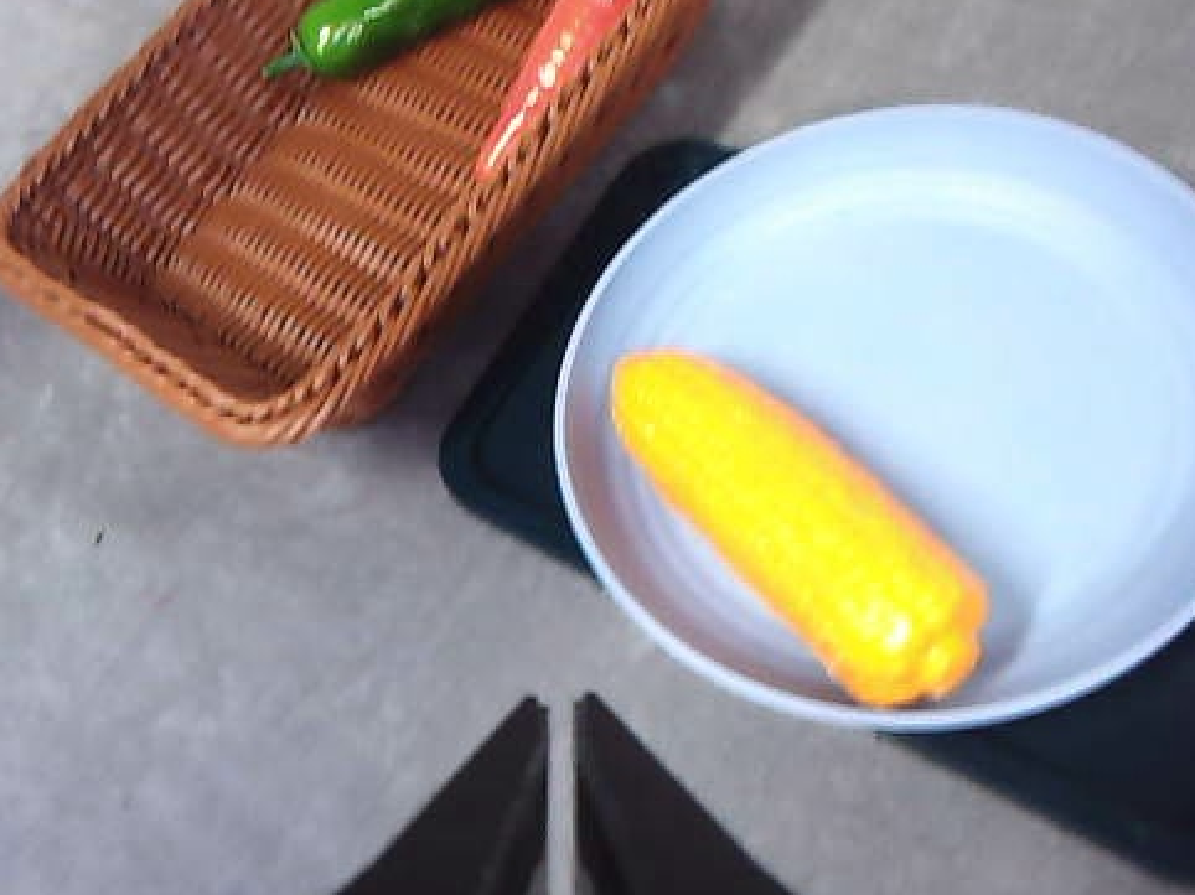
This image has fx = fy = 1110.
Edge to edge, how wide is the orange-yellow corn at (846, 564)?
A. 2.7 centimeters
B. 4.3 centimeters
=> B
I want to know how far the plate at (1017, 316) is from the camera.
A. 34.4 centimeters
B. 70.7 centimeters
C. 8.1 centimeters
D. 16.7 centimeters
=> A
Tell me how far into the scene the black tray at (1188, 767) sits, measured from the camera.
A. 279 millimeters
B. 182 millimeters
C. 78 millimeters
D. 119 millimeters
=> A
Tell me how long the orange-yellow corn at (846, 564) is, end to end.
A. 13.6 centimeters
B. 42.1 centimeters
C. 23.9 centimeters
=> A
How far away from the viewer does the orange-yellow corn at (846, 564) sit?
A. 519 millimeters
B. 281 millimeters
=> B
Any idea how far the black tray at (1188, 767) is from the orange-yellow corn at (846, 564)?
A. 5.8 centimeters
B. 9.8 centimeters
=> B
